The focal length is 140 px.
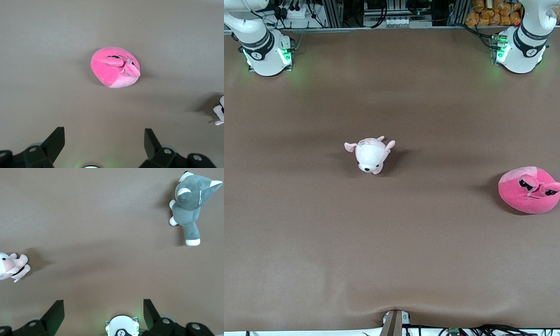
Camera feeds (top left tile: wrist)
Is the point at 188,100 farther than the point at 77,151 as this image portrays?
No

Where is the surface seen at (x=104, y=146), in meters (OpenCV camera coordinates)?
(-0.043, 0.298, 0.656)

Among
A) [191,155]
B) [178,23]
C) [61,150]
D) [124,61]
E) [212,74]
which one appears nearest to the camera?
[191,155]

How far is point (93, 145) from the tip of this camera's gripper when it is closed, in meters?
0.55

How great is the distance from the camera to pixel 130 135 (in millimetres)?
643

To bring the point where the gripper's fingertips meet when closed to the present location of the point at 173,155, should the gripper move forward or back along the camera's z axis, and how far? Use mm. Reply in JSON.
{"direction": "back", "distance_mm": 63}

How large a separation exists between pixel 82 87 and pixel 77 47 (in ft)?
0.55

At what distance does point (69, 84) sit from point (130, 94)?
273 mm

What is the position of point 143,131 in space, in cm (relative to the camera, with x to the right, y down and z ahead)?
(14.3, 21.5, 63.9)

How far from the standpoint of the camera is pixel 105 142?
65.1 cm

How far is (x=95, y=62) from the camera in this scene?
1.594ft

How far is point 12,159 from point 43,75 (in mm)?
538

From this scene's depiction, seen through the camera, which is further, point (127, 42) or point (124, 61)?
point (127, 42)

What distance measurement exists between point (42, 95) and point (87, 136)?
10.97 inches

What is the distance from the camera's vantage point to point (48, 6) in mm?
524

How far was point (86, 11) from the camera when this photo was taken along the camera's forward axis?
52.9 cm

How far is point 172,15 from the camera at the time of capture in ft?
1.75

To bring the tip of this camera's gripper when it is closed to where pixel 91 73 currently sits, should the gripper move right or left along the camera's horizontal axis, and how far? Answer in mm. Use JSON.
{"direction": "left", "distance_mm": 80}

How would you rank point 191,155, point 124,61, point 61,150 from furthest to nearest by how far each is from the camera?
1. point 61,150
2. point 124,61
3. point 191,155

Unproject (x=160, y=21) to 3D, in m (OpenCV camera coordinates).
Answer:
(0.190, -0.256, 0.538)

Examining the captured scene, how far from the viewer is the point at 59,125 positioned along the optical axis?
0.63 meters

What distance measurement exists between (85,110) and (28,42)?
14.64 inches

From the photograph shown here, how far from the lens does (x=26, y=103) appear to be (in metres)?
0.61

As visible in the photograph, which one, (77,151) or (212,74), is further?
(77,151)

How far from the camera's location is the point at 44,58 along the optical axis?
0.56m

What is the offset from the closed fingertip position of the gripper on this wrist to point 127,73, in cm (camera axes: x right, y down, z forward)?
(5.8, -10.1, 28.3)

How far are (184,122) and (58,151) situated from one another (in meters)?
0.64
